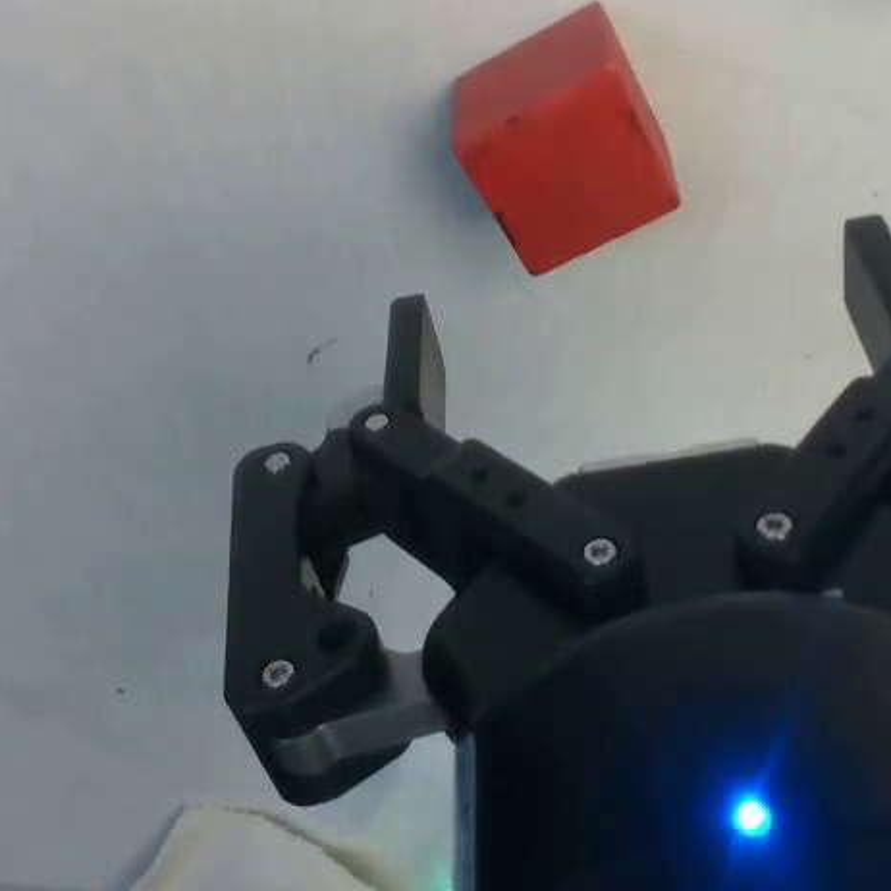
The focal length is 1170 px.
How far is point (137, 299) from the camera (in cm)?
41.5
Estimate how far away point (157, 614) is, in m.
0.514
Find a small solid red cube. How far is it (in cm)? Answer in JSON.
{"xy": [558, 137], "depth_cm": 31.9}
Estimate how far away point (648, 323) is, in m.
0.420
